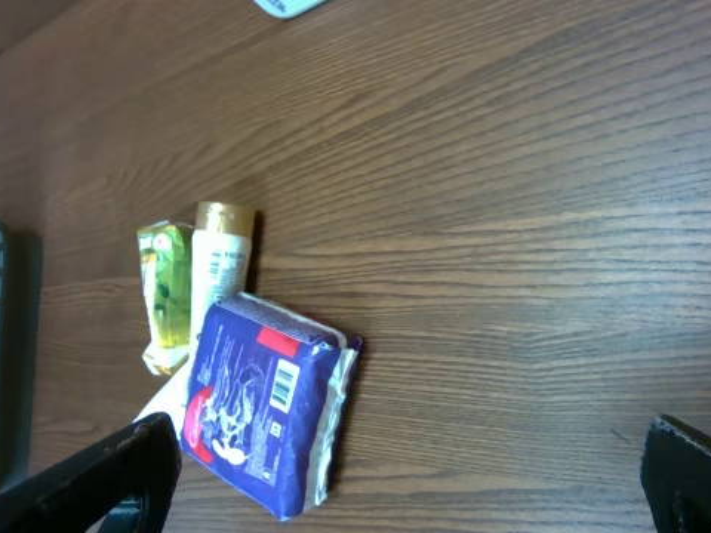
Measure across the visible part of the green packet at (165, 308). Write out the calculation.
Real size ≈ 13.4 cm
Opposite edges: (165, 221), (165, 373)
Apparent size = 373 - 221 = 152 px
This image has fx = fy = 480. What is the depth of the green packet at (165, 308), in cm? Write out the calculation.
Depth = focal length * real size / apparent size = 480 * 13.4 / 152 = 42.3 cm
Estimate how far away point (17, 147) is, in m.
0.689
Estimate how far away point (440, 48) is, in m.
0.350
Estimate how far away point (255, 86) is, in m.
0.446
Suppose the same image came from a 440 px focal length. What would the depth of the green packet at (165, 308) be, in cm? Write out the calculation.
Depth = focal length * real size / apparent size = 440 * 13.4 / 152 = 38.8 cm
